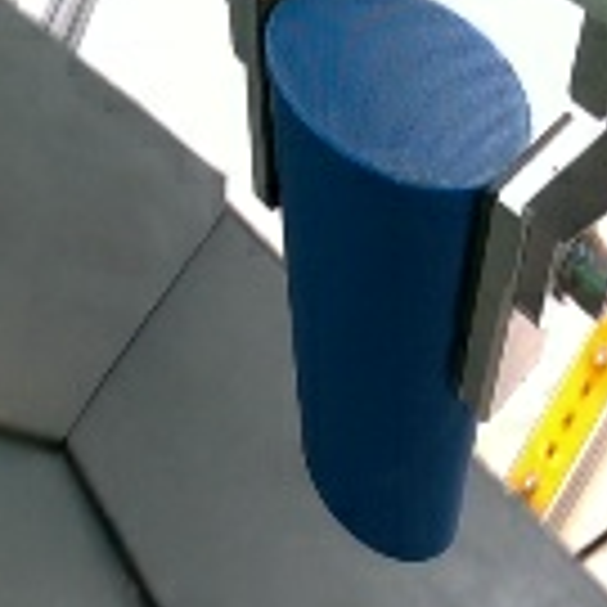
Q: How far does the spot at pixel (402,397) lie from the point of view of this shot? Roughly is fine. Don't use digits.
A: Fourteen centimetres.
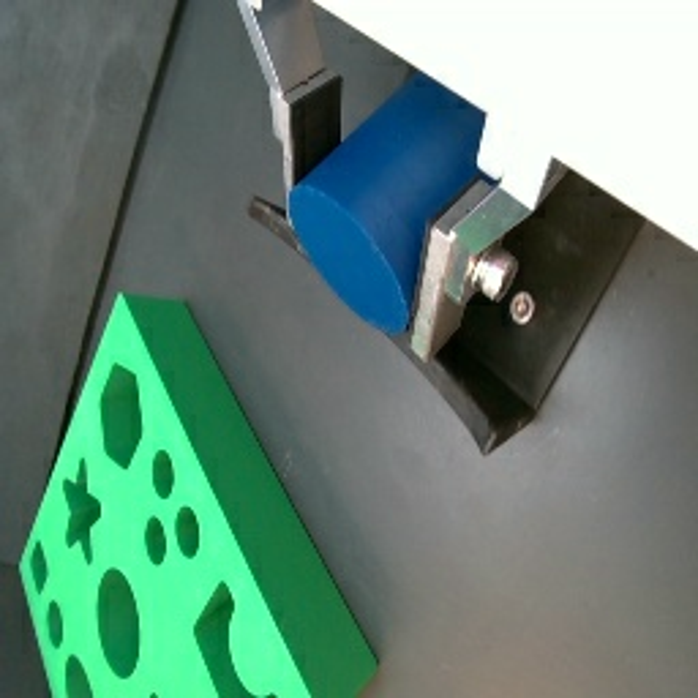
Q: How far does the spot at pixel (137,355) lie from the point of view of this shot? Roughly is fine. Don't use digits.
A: Twenty-seven centimetres.
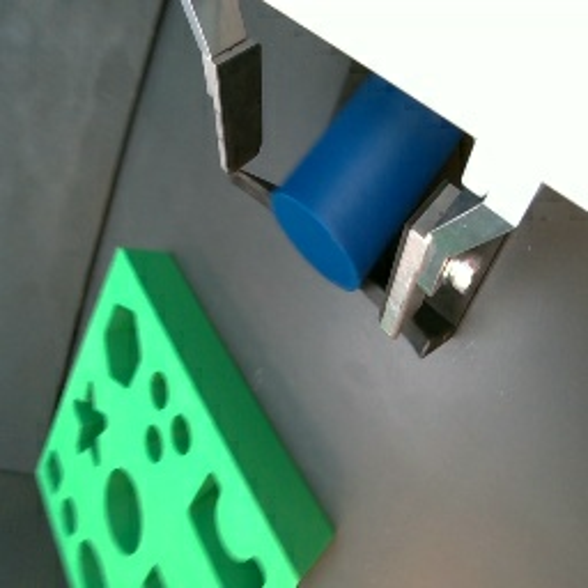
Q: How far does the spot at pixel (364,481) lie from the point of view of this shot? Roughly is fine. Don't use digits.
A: Twenty-three centimetres.
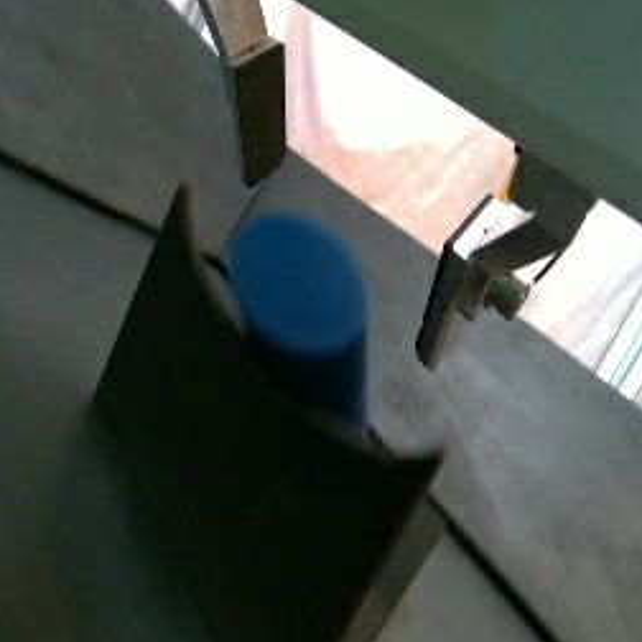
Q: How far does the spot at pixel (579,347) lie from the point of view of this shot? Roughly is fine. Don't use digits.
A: Forty-eight centimetres.
